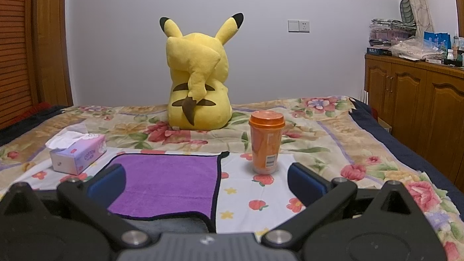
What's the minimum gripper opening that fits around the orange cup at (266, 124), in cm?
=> 6.5 centimetres
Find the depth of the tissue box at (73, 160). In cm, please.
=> 52.7 centimetres
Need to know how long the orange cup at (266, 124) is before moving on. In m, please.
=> 0.146 metres
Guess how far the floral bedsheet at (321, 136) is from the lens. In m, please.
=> 0.776 metres
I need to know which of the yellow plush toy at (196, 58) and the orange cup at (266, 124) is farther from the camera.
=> the yellow plush toy
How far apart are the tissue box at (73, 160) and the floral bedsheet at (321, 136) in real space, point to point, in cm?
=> 76.3 centimetres
